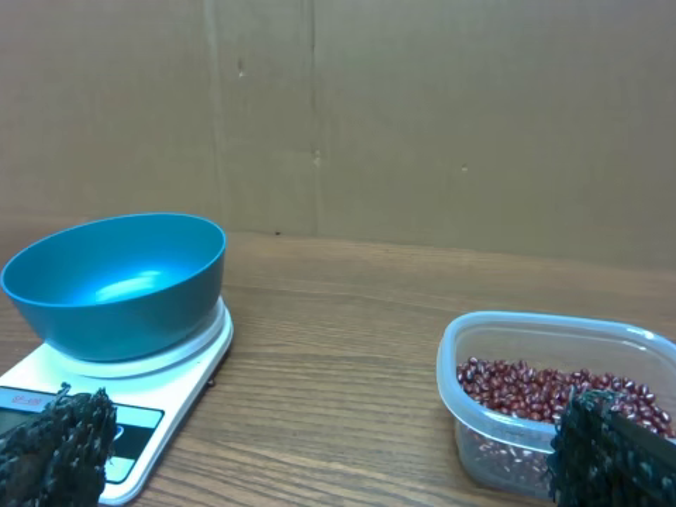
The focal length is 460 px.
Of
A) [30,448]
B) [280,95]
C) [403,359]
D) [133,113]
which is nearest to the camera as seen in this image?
[30,448]

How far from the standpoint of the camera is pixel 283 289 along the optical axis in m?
0.52

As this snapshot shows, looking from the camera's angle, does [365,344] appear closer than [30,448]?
No

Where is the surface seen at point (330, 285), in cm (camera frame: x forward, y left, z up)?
(52.9, 0.9, -3.6)

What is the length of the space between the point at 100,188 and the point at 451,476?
2.134 ft

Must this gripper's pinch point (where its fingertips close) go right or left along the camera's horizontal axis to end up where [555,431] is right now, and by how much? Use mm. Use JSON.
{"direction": "right", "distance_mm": 113}

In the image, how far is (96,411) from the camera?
0.09m

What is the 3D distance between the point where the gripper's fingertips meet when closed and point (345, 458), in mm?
240

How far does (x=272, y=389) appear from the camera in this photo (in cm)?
37.2

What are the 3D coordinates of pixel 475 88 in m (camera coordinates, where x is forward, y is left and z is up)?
(0.531, -0.160, 0.193)

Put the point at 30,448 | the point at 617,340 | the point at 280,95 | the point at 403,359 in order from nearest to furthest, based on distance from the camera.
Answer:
the point at 30,448 < the point at 617,340 < the point at 403,359 < the point at 280,95

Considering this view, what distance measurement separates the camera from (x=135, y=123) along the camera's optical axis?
647 millimetres

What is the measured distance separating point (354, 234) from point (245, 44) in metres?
0.28

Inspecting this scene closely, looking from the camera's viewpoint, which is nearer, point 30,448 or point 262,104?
point 30,448

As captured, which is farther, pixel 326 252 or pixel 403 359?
pixel 326 252

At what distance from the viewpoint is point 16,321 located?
0.46 meters

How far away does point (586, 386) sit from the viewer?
1.038ft

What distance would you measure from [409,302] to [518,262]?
0.586 feet

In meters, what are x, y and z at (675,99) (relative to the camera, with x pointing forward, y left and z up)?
(0.491, -0.367, 0.168)

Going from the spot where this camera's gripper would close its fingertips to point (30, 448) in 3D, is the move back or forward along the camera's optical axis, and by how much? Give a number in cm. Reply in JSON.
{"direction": "back", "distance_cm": 2.5}

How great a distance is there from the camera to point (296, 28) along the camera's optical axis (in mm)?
548

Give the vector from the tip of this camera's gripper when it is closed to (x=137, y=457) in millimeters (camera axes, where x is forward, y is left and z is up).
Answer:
(197, 128, -96)

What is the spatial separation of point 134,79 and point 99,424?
25.17 inches

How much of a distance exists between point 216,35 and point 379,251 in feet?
1.13

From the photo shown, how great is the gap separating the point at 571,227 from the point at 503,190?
9.7 centimetres

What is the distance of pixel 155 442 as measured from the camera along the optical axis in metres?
0.30

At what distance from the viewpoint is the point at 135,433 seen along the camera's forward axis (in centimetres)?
30.7
